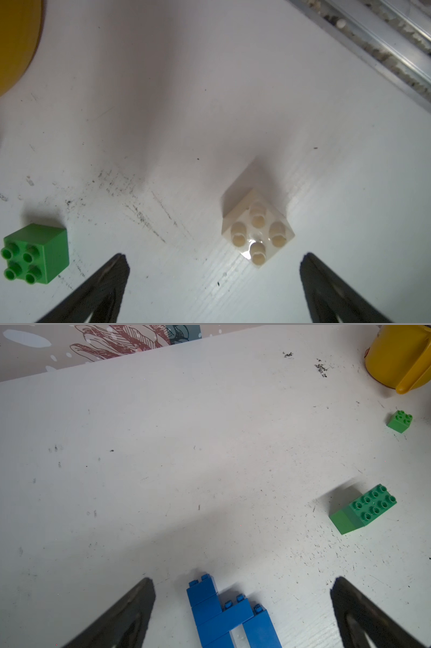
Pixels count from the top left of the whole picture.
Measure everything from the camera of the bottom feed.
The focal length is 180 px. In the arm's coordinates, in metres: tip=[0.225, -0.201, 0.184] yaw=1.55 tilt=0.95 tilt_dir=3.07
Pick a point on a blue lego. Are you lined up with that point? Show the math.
Blue lego: pixel (222, 616)
Spot straight below the gripper: (233, 584)
Error right in the image ≈ -0.012 m
Error up in the image ≈ -0.029 m
Image right, in the arm's axes = (cos(yaw), sin(yaw)) = (cos(1.55), sin(1.55)) = (0.021, 1.000)
Image up, in the arm's axes = (-sin(yaw), cos(yaw)) = (-1.000, 0.021)
Move = error right * image right + error up * image up = -0.012 * (0.021, 1.000) + (-0.029) * (-1.000, 0.021) = (0.029, -0.013) m
Goal = tip + move = (0.225, -0.201) + (0.029, -0.013) = (0.254, -0.214) m
Distance to move = sqrt(0.029^2 + (-0.013)^2) = 0.032 m
Lined up (within 0.02 m)? 0.032 >= 0.02, so no
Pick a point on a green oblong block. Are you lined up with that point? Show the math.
Green oblong block: pixel (363, 509)
Spot straight below the gripper: (233, 584)
Error right in the image ≈ 0.172 m
Error up in the image ≈ 0.084 m
Image right, in the arm's axes = (cos(yaw), sin(yaw)) = (cos(1.55), sin(1.55)) = (0.021, 1.000)
Image up, in the arm's axes = (-sin(yaw), cos(yaw)) = (-1.000, 0.021)
Move = error right * image right + error up * image up = 0.172 * (0.021, 1.000) + 0.084 * (-1.000, 0.021) = (-0.080, 0.174) m
Goal = tip + move = (0.225, -0.201) + (-0.080, 0.174) = (0.145, -0.027) m
Distance to move = sqrt((-0.080)^2 + 0.174^2) = 0.192 m
Lined up (within 0.02 m)? 0.192 >= 0.02, so no
